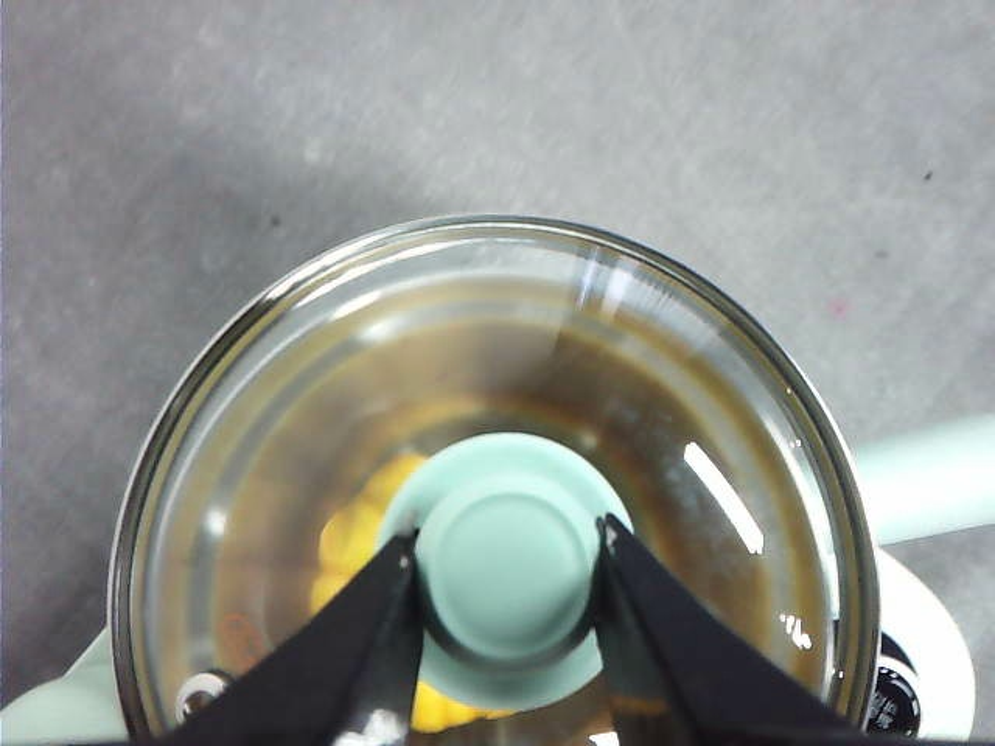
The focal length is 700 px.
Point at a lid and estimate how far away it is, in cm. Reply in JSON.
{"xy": [630, 387], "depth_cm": 16.4}
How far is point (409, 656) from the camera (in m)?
0.108
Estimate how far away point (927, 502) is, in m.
0.202
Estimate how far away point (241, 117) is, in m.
0.352
